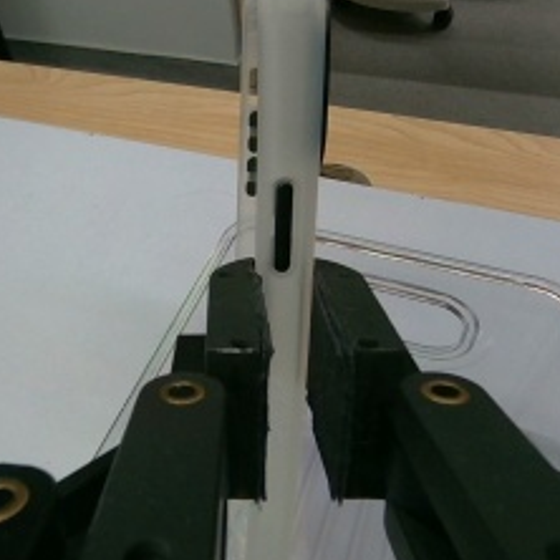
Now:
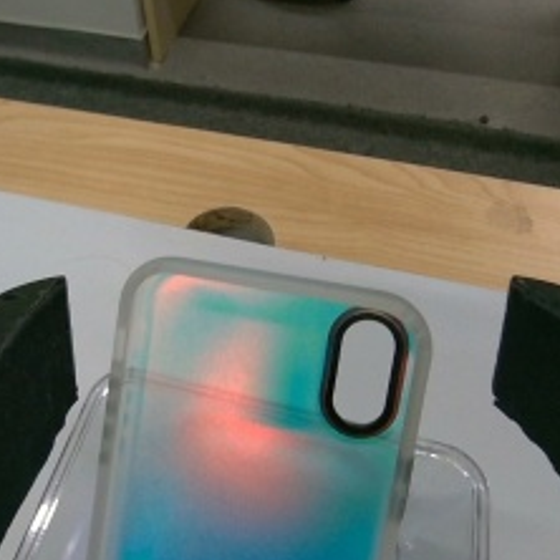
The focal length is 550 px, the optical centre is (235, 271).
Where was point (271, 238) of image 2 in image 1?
[368, 183]
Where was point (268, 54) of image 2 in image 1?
[360, 80]
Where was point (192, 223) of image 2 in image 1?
hidden
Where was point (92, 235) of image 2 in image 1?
[207, 175]
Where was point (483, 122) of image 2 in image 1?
out of view
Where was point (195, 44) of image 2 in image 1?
hidden
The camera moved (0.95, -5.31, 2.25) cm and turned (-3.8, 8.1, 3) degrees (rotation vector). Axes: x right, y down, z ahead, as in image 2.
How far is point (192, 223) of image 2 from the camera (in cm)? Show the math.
In image 1: hidden, so can't triangulate
Depth ≈ 30.2 cm
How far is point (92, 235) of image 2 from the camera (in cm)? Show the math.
In image 1: (207, 175)
Lens distortion: small
Corrected for the turn = (207, 175) rotated by (3.8, -8.1, -3) degrees = (121, 138)
Parallax in y = 138 - 235 = -97 px
Pixels from centre = 138 - 271 = -133 px
Depth = (focal length × move down - pixels from centre × move ahead) / parallax = (550 × (-5.31) - (-133) × 2.25) / (-97) = (-2920.5 - (-299.25)) / (-97) = -2621.25 / (-97) = 27.0 cm
